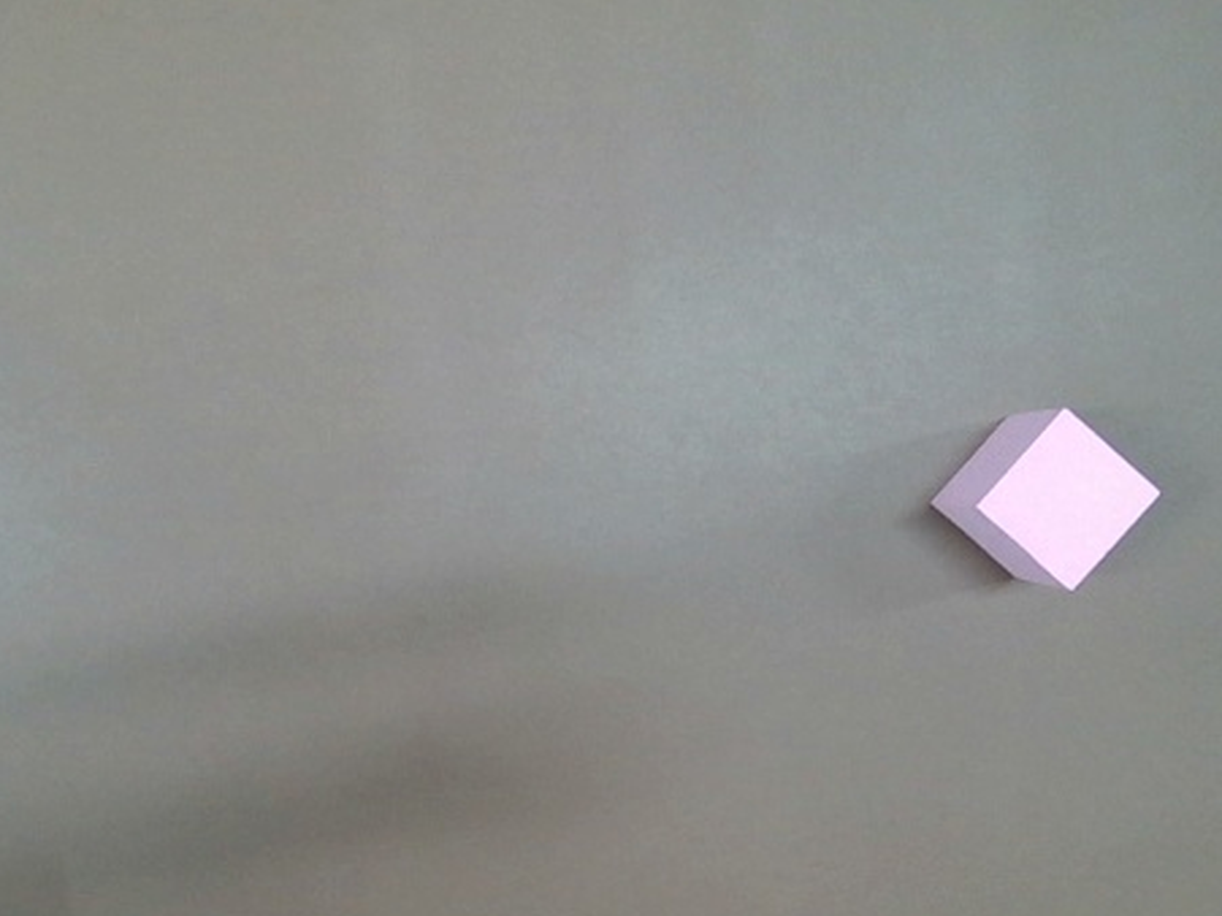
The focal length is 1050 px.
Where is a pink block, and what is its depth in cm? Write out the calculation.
Pixel: (1047, 494)
Edge pixels: (984, 442), (1107, 552)
Apparent size = √((1107 - 984)² + (552 - 442)²) = 165 px
Physical size ≈ 7.9 cm
Distance from the camera = focal length × physical size / apparent size = 1050 × 7.9 / 165 = 50.3 cm
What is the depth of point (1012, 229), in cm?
52.1
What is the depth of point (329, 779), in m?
0.572
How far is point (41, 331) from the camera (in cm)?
55.3
